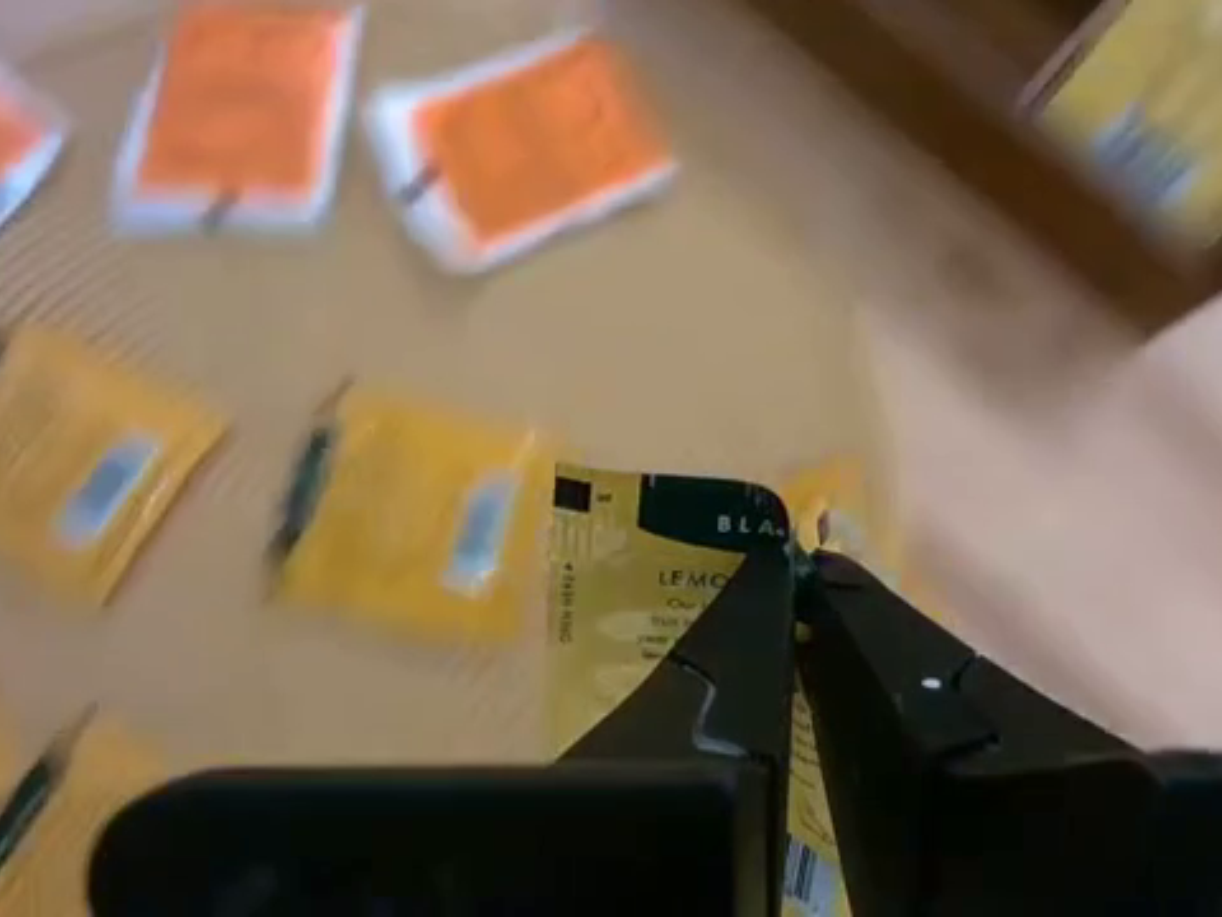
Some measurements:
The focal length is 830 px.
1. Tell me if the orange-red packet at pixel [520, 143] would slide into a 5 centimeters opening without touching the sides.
No.
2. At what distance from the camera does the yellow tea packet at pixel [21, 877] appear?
21.8 centimeters.
